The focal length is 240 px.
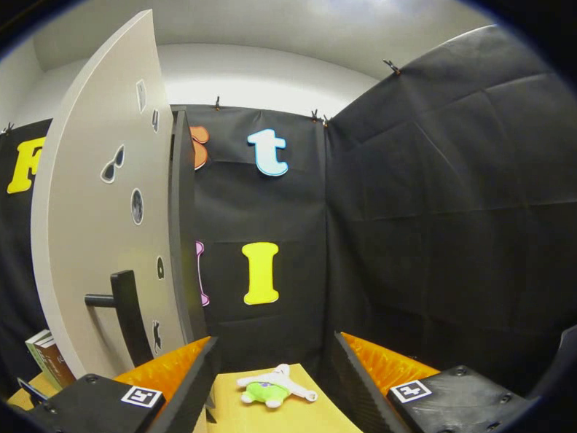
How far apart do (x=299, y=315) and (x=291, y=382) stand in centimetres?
47.4

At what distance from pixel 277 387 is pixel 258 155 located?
1025 mm

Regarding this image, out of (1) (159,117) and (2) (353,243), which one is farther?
(2) (353,243)

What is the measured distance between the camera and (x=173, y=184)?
403 millimetres

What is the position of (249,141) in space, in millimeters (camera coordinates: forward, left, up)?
(1026, 174, 395)

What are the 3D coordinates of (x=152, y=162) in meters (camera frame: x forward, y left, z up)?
(0.291, 0.194, 0.092)

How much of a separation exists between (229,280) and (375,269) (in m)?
0.590

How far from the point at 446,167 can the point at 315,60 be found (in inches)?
62.64

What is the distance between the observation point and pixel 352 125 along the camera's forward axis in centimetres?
97.3

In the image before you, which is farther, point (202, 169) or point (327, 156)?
point (327, 156)

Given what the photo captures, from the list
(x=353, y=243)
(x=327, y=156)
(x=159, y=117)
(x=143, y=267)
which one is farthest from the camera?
(x=327, y=156)

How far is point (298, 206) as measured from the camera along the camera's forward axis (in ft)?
3.577

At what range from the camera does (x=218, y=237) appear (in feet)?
3.019

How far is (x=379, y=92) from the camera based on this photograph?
77.2cm

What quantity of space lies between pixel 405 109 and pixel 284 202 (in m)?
0.685

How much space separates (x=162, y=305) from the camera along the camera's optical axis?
0.910 feet

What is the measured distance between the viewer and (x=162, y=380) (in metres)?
0.072

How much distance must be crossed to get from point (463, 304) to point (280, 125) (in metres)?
1.158

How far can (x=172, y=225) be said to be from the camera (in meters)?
0.393

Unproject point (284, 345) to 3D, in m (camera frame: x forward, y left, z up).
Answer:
(0.982, 0.008, -0.707)

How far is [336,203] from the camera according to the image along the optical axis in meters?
1.091

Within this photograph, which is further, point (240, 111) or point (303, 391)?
point (240, 111)

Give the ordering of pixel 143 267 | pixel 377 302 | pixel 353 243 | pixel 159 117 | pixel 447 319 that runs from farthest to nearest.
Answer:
pixel 353 243, pixel 377 302, pixel 447 319, pixel 159 117, pixel 143 267
